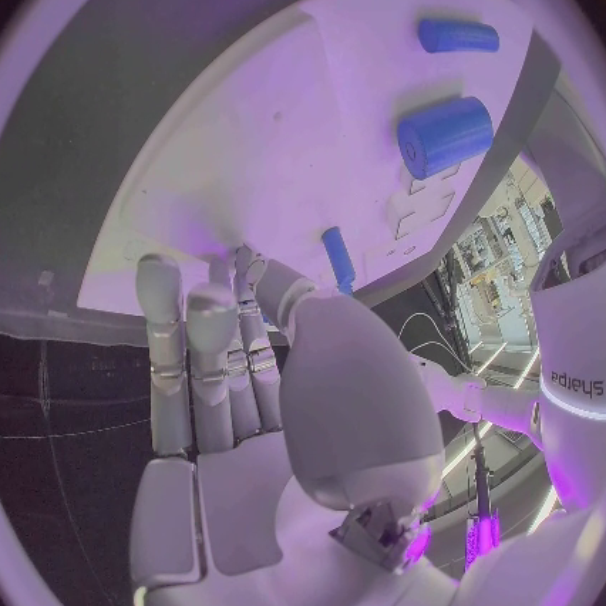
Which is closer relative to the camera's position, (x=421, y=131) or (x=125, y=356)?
(x=421, y=131)

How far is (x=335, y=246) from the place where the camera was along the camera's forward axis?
0.149 metres

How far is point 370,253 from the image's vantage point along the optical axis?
0.254m

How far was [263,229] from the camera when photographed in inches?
5.19

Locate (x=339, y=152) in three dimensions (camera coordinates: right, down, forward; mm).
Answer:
(23, -75, 105)

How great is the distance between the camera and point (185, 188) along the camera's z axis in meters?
0.081

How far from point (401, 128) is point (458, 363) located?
0.832 m

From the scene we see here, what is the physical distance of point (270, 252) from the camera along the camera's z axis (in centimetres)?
15.5

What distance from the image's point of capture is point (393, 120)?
0.093 m

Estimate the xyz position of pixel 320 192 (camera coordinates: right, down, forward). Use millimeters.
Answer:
(13, -62, 127)

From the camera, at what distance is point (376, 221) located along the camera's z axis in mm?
188

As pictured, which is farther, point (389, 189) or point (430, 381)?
point (430, 381)

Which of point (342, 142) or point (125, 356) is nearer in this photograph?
point (342, 142)

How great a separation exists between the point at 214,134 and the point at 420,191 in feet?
0.532

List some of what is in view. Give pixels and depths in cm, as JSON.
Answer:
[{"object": "board", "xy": [275, 118], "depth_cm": 7.3}, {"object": "peg", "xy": [337, 256], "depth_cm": 14.7}]

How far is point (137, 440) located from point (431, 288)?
1.278 meters

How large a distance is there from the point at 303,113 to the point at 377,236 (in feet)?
0.546

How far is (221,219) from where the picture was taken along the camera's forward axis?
0.356 ft
